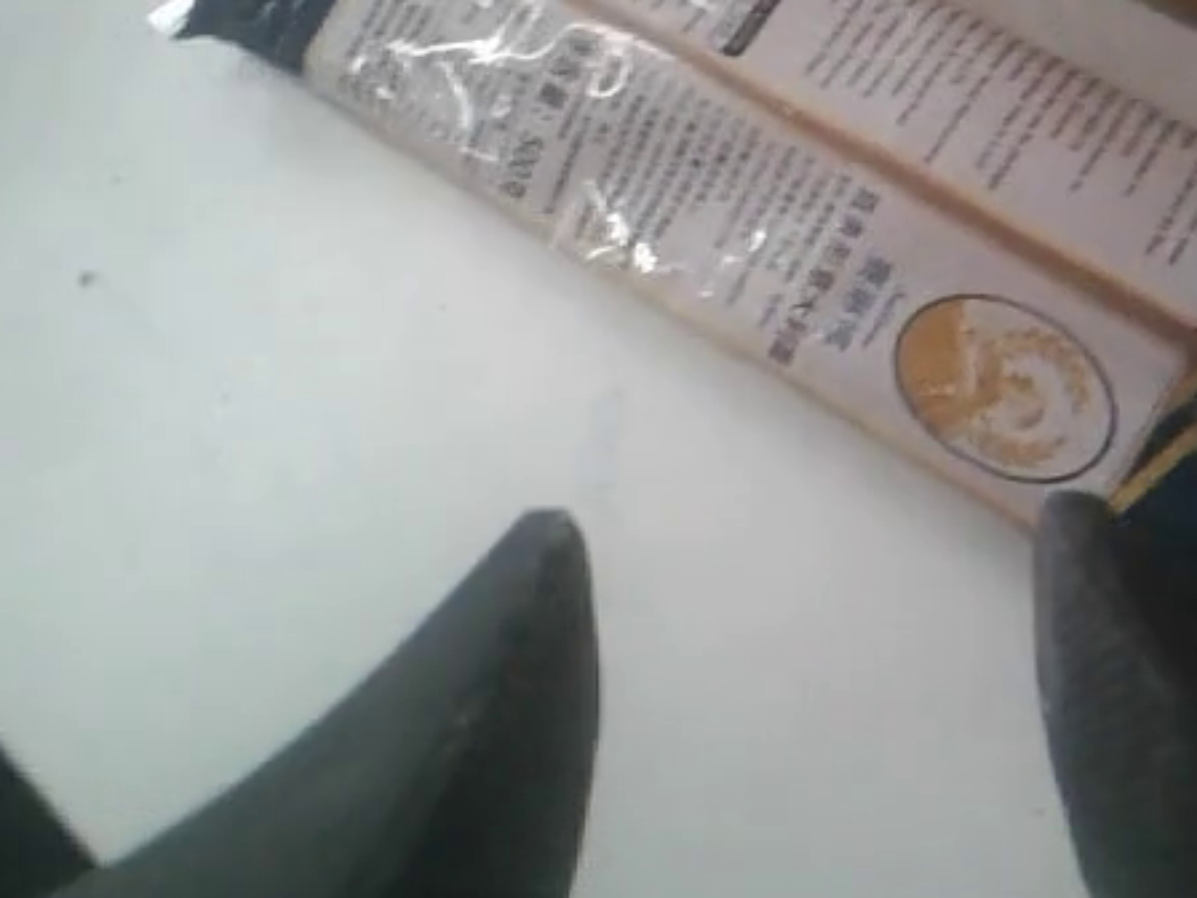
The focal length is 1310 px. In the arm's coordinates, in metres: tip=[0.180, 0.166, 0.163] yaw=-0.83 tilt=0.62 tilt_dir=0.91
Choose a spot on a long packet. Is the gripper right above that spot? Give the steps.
Long packet: at (789, 244)
Going straight down, the gripper lands at: (864, 609)
Error right in the image ≈ -0.015 m
Error up in the image ≈ 0.074 m
Image right, in the arm's axes = (cos(yaw), sin(yaw)) = (cos(-0.83), sin(-0.83)) = (0.675, -0.738)
Image up, in the arm's axes = (-sin(yaw), cos(yaw)) = (0.738, 0.675)
Move = error right × image right + error up × image up = -0.015 × (0.675, -0.738) + 0.074 × (0.738, 0.675) = (0.044, 0.061) m
Goal = tip + move = (0.180, 0.166) + (0.044, 0.061) = (0.224, 0.227) m
Length of the move = √(0.044² + 0.061²) = 0.075 m
Lined up (within 0.02 m)? 0.075 ≥ 0.02, so no
